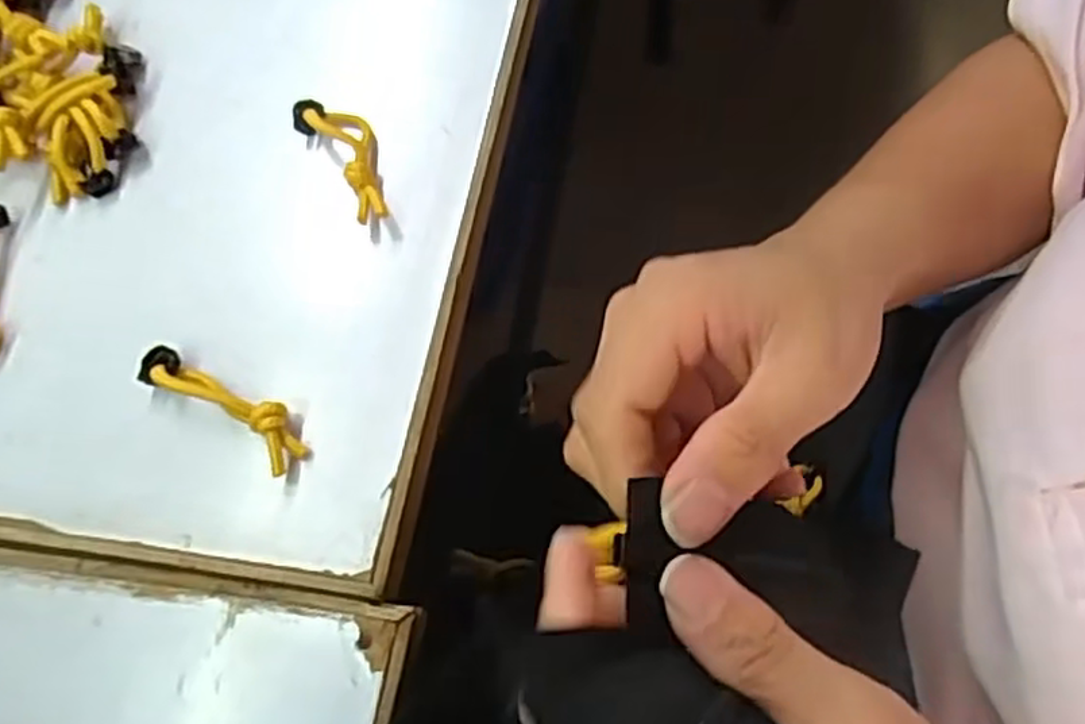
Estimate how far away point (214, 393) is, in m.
0.265
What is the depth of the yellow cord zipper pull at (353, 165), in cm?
31.0
